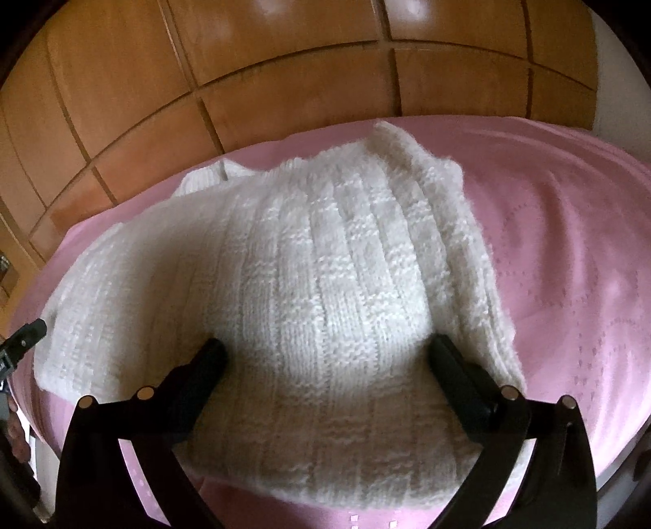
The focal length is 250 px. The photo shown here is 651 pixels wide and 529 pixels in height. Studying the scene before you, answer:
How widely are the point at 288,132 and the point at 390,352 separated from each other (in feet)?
1.661

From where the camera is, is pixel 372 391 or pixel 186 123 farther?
pixel 186 123

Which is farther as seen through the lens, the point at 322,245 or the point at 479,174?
the point at 479,174

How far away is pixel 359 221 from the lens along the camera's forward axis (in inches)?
5.05

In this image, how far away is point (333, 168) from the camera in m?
0.165

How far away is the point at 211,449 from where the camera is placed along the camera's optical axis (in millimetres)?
80

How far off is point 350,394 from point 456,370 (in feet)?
0.139

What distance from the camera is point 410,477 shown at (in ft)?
0.219

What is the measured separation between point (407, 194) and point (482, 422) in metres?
0.117

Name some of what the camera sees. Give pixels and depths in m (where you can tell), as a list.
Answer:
- pink bedspread [570,265]
- sweater [326,265]: 0.116 m

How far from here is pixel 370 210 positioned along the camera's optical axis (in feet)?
0.430

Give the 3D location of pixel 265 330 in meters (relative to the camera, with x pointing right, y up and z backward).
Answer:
(-0.027, -0.024, -0.105)

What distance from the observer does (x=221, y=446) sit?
0.081 m

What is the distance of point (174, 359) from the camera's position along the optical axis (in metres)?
0.109

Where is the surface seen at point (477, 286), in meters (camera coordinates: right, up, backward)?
(0.066, -0.005, -0.097)

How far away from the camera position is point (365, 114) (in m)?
0.441

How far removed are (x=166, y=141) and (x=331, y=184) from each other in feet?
1.723

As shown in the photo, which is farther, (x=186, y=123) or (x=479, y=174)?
(x=186, y=123)
